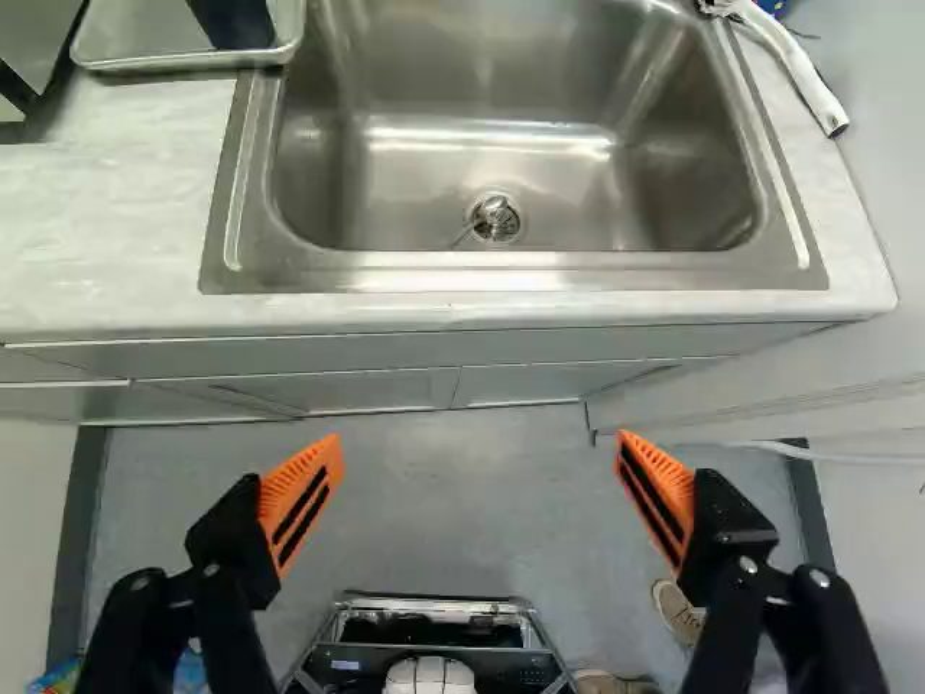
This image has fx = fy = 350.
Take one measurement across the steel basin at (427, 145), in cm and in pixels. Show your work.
True span ≈ 63.3 cm
Endpoints: (225, 147), (774, 143)
Apparent span = √((774 − 225)² + (147 − 143)²) = 549 px
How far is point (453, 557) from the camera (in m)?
1.071
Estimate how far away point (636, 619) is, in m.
1.085
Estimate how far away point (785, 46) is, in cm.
44.6
